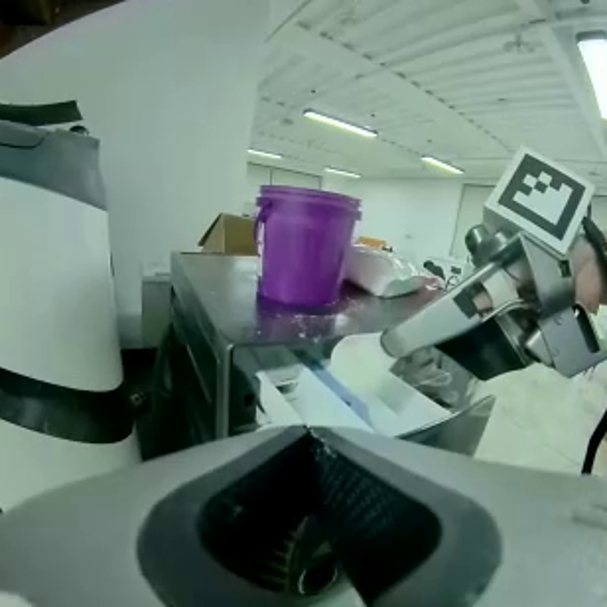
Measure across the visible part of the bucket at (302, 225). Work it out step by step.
True size ~ 14.0 cm
Edges: (256, 243), (348, 253)
Size in pixels = sqrt((348 - 256)**2 + (253 - 243)**2) = 93 px
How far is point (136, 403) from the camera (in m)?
1.21
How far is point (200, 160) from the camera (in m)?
1.52
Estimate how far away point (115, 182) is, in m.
1.29
